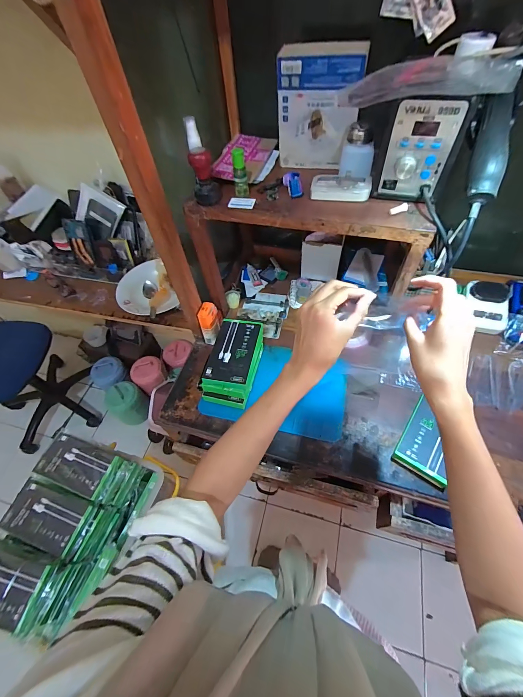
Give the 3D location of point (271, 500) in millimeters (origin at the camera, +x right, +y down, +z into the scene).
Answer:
(42, 615, 1180)

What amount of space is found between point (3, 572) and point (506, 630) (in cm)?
69.0

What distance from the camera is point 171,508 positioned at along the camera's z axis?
11.72 inches

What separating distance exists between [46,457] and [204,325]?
0.426 meters

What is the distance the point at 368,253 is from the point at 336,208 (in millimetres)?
274

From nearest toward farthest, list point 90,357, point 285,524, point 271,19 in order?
1. point 271,19
2. point 285,524
3. point 90,357

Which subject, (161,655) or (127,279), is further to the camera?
(127,279)

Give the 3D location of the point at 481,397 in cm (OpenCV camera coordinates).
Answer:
(43.4, 9.6, 57.6)

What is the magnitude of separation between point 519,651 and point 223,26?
2.836 ft

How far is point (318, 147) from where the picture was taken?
516mm

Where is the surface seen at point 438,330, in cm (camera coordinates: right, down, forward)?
(18.0, -1.9, 29.6)

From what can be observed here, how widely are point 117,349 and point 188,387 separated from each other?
92.2 cm

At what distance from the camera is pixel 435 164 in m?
0.413

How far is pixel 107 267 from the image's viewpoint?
2.628 feet

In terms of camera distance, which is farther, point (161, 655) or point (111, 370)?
point (111, 370)

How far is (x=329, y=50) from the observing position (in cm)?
41.7

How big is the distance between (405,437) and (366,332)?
0.249m

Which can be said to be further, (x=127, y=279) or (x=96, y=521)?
(x=127, y=279)

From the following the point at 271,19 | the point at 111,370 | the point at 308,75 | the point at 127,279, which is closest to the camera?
the point at 308,75

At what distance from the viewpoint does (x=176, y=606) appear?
0.720ft

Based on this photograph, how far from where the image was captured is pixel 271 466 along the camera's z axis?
1.835 feet

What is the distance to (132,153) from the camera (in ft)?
1.221

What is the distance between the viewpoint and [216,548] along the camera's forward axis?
0.294 m
